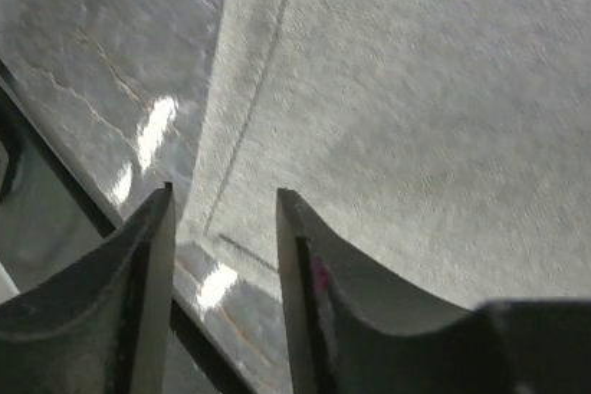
[request] How big is the sideways gap from the hand to the cloth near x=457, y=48, and which way? Round it. Don't use digits.
[reply] six centimetres to the right
[request] How much reach is still needed along the approach axis to get level with the cloth? Round it. Don't use digits.
[reply] four centimetres
